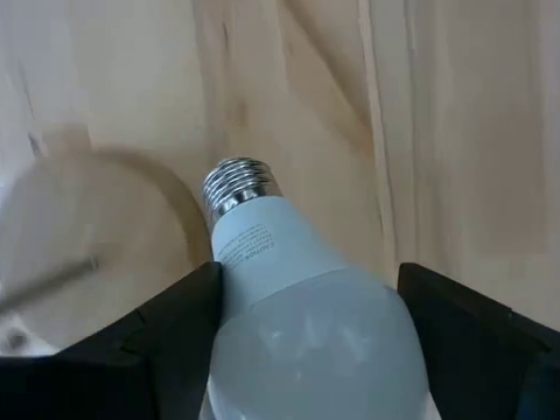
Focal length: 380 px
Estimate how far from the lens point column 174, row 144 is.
roughly 24.7 cm
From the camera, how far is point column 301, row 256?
roughly 9.8 cm
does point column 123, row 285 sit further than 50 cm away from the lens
no
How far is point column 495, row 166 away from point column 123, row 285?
roughly 23.3 cm
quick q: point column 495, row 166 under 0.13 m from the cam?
no
